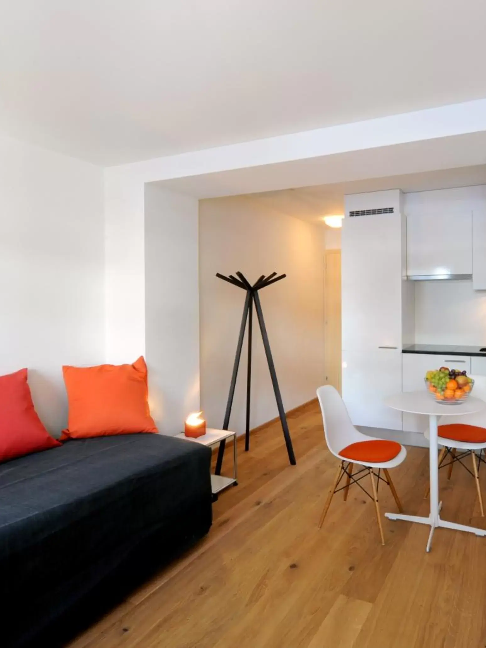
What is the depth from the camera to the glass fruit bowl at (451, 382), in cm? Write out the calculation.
Opposite edges: (425, 381), (473, 381)
Actual span parallel to the image plane ≈ 30.1 cm
Span in pixels = 473 - 425 = 48 px
Focal length ≈ 470 px
Depth = focal length × actual span / span in pixels = 470 × 30.1 / 48 = 294.7 cm
